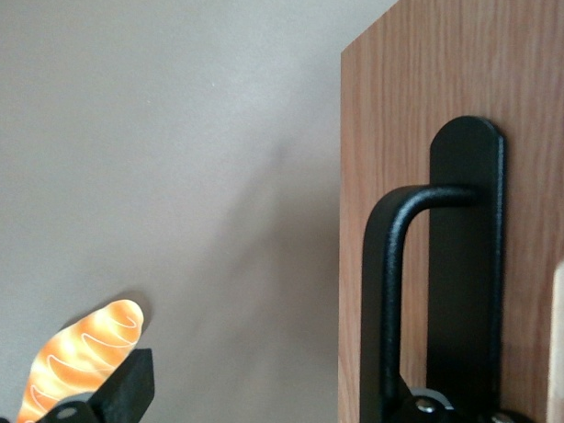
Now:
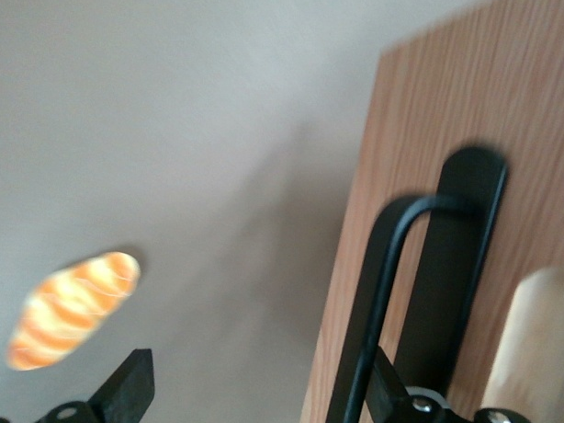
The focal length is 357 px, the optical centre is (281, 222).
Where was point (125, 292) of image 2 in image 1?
[131, 341]
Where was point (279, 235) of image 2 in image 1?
[278, 259]
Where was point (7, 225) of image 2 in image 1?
[3, 292]
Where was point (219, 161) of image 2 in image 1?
[206, 194]
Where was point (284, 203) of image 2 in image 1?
[277, 226]
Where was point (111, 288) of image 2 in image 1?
[116, 339]
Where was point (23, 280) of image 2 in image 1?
[24, 346]
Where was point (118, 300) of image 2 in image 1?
[125, 350]
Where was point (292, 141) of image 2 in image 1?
[275, 164]
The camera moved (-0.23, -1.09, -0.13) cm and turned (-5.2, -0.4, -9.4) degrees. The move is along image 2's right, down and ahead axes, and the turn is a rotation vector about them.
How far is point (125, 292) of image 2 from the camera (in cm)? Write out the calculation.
Same point in image 1: (131, 341)
Lens distortion: small
With the camera's turn undone = (131, 341) rotated by (5.2, 0.4, 9.4) degrees = (123, 281)
Disparity in y = 281 - 292 = -11 px
Pixels from centre = 281 - 222 = 59 px
Depth = (focal length × move down - pixels from centre × move ahead) / disparity = (357 × (-1.09) - 59 × (-0.13)) / (-11) = (-389.13 - (-7.67)) / (-11) = -381.46 / (-11) = 34.7 cm
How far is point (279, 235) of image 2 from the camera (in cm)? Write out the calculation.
Same point in image 1: (278, 259)
Lens distortion: small
With the camera's turn undone = (278, 259) rotated by (5.2, 0.4, 9.4) degrees = (277, 226)
Disparity in y = 226 - 235 = -9 px, too small to triangulate
Depth ≈ 38.7 cm
